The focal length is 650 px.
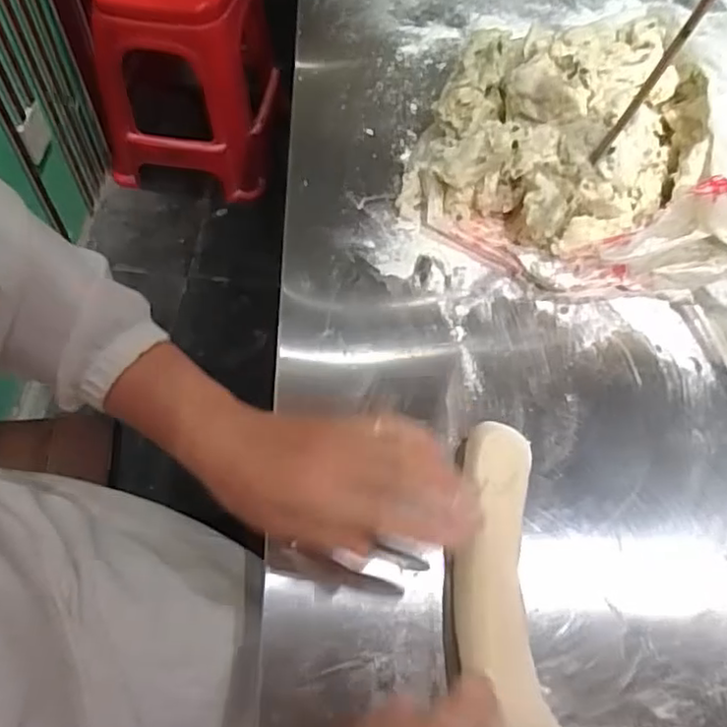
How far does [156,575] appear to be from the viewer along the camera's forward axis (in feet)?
1.651

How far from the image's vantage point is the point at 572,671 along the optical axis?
1.412ft

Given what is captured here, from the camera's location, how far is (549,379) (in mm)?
520

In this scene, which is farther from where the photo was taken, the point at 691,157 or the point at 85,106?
the point at 85,106

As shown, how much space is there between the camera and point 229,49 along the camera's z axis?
1287 millimetres

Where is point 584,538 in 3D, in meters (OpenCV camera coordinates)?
(0.151, 0.120, 0.463)

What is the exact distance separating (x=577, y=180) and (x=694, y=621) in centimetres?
32.0

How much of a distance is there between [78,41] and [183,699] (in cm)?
134.9

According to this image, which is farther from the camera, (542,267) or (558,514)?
(542,267)

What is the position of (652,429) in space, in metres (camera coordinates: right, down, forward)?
(0.215, 0.049, 0.504)

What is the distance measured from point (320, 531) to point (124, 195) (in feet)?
4.763

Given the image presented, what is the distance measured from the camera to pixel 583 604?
0.447m

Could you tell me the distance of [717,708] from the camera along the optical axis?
42.3 cm

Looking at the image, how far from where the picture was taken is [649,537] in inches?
18.37

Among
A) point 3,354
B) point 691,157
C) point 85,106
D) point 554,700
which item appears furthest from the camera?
point 85,106

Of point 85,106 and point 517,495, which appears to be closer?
point 517,495

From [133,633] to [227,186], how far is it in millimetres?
1235

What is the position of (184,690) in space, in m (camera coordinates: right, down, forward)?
(-0.132, 0.239, 0.475)

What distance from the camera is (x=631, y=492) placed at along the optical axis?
48.1cm

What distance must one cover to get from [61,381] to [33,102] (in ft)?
3.355

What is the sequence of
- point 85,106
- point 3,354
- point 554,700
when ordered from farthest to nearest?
point 85,106 → point 554,700 → point 3,354

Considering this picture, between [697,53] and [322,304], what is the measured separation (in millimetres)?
351

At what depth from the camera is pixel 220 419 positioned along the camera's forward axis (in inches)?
15.37
